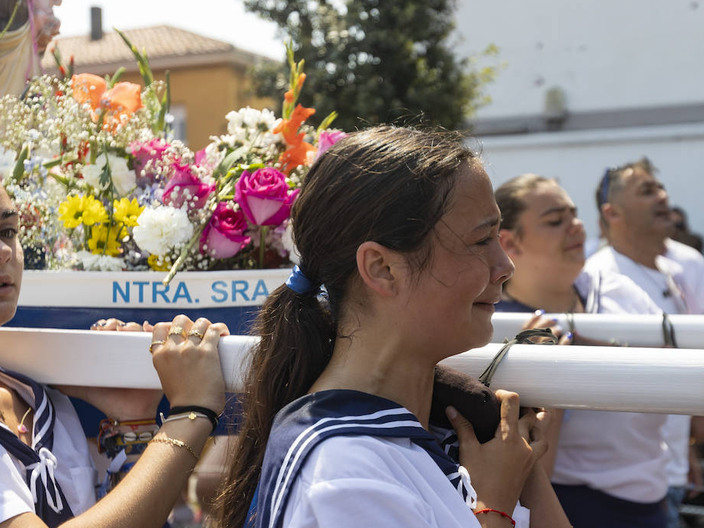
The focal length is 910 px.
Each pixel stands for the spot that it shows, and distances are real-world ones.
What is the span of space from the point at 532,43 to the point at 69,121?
1216 centimetres

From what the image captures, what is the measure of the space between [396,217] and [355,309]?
17 centimetres

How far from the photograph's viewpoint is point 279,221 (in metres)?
1.78

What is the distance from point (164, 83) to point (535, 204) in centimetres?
145

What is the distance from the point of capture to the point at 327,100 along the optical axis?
10.1 meters

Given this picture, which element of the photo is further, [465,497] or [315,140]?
[315,140]

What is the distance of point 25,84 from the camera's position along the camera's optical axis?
2105 millimetres

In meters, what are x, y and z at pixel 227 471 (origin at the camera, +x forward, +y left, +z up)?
(1.47, 0.20, -0.33)

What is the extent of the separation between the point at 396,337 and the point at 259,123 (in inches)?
34.1

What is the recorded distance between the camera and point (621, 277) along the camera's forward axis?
3.16 meters

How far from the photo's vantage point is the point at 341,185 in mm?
1297

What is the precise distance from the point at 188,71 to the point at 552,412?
59.1 ft

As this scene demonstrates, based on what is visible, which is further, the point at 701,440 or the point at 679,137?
the point at 679,137

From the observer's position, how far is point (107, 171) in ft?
6.18

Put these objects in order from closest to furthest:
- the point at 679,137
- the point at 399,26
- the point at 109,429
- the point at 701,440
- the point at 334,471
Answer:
the point at 334,471 → the point at 109,429 → the point at 701,440 → the point at 399,26 → the point at 679,137

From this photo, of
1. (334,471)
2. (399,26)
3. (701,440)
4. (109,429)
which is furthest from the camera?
(399,26)

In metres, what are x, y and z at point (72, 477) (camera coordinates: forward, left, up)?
(1.66, 0.50, -0.39)

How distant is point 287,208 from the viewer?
177 cm

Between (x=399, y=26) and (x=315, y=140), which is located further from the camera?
(x=399, y=26)

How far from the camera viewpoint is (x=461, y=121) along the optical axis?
1050 centimetres

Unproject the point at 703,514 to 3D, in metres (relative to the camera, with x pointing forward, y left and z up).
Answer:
(5.68, -2.25, -1.61)

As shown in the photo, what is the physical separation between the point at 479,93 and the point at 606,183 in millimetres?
6840

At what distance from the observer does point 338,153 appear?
52.1 inches
